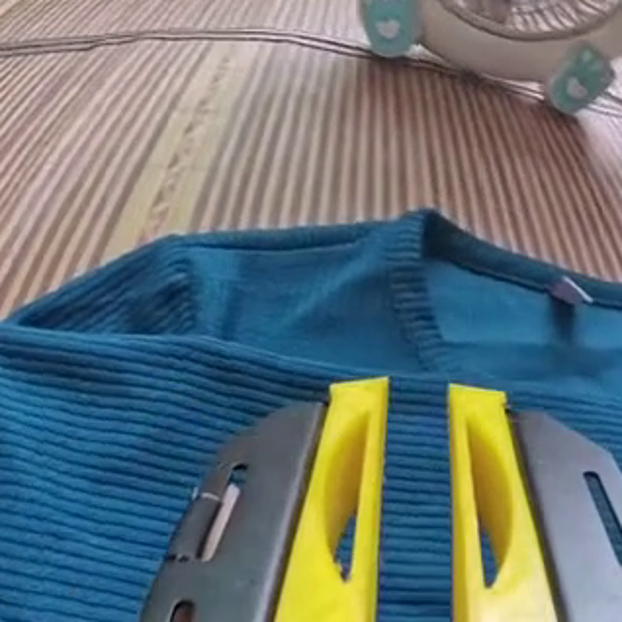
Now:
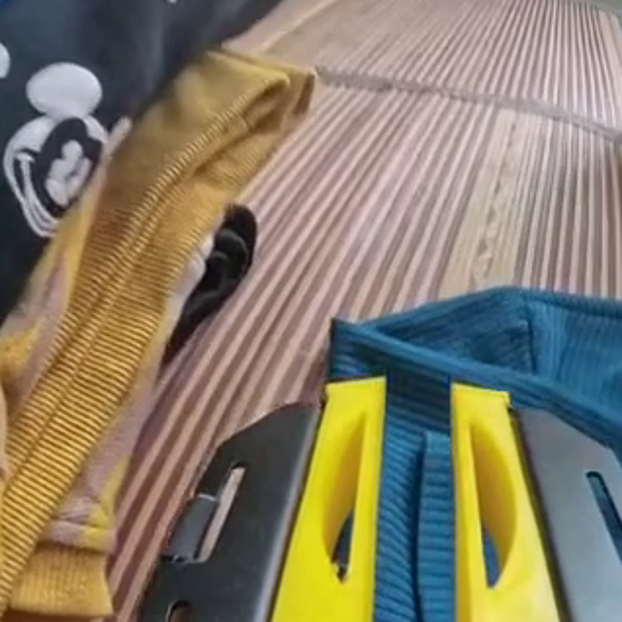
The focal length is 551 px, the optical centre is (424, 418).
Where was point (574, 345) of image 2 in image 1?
[253, 289]
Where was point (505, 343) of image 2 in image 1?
[161, 304]
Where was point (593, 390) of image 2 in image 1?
[279, 336]
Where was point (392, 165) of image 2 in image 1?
[75, 128]
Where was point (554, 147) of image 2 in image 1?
[267, 73]
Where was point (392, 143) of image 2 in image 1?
[81, 105]
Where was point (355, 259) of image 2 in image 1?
[13, 244]
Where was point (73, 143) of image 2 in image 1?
moved
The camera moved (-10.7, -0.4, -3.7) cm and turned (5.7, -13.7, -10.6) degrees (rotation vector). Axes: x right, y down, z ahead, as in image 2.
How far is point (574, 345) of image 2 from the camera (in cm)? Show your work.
In image 1: (253, 289)
Lens distortion: too large to triangulate
Depth ≈ 34.5 cm
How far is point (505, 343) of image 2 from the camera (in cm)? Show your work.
In image 1: (161, 304)
Lens distortion: too large to triangulate
Depth ≈ 32.6 cm
